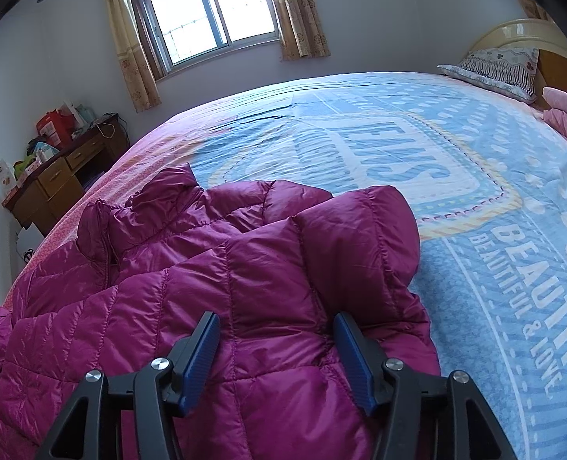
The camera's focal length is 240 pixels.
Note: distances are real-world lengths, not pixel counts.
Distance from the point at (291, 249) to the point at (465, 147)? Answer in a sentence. The distance of the point at (465, 147) from the point at (291, 249) is about 285 mm.
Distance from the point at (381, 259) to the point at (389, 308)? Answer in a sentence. The distance of the point at (389, 308) from the point at (381, 259) is about 24 mm.
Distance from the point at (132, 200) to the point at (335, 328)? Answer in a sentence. The distance of the point at (335, 328) from the point at (132, 200) is about 233 mm.
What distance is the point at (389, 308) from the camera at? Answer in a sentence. Seen from the camera, the point at (389, 308) lies at a depth of 103 mm.
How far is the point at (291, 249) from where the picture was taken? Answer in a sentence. In this image, the depth of the point at (291, 249) is roughly 133 mm.
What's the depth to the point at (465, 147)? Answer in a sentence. The estimated depth of the point at (465, 147) from the camera is 238 mm.
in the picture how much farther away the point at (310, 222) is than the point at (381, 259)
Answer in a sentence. Along the depth axis, the point at (310, 222) lies beyond the point at (381, 259) by 27 mm.
